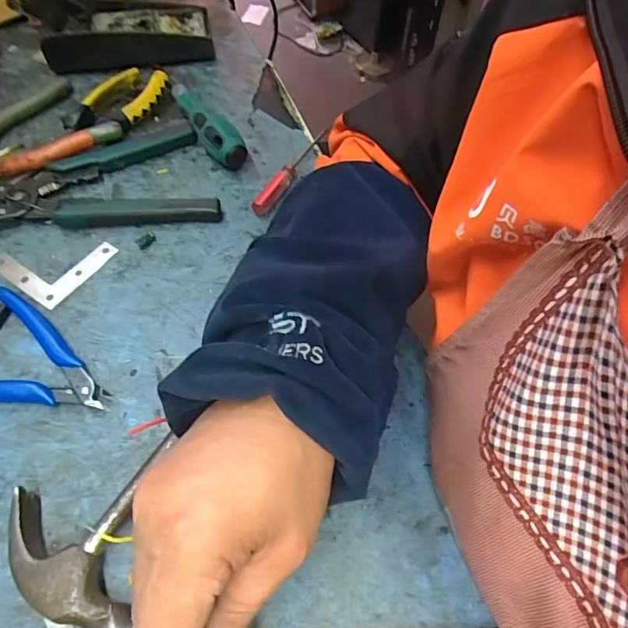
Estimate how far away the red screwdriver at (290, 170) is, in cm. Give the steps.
Edges: (326, 128), (259, 216)
Real span across the view ≈ 9.8 cm
Apparent span = √((326 − 259)² + (216 − 128)²) = 111 px
Focal length ≈ 500 px
Distance = focal length × real span ÷ apparent span = 500 × 9.8 ÷ 111 = 44.1 cm
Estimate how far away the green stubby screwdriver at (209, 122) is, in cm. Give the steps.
Edges: (171, 88), (244, 164)
Real span across the view ≈ 9.5 cm
Apparent span = √((244 − 171)² + (164 − 88)²) = 105 px
Distance = focal length × real span ÷ apparent span = 500 × 9.5 ÷ 105 = 45.2 cm
